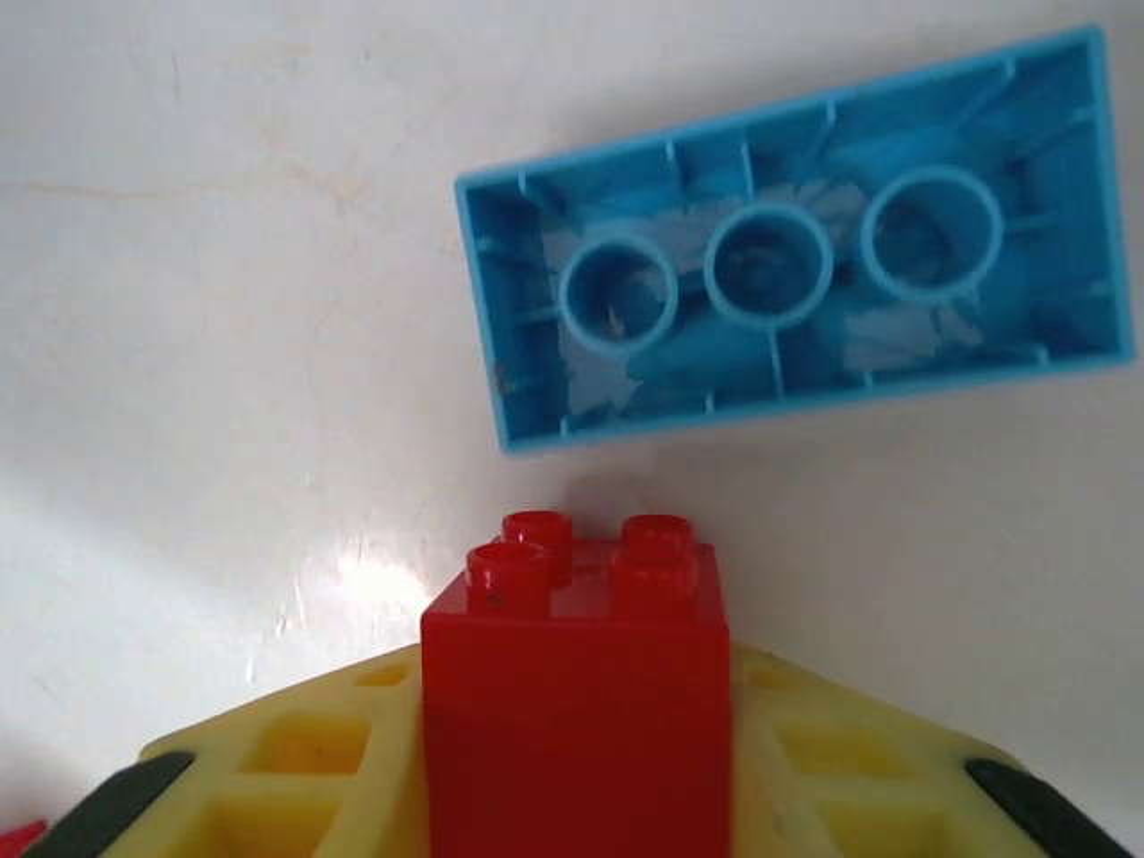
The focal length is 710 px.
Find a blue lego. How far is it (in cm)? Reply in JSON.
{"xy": [900, 233], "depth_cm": 8.5}
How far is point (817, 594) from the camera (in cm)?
9.8
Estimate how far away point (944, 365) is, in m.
0.089
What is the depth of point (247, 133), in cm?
10.8
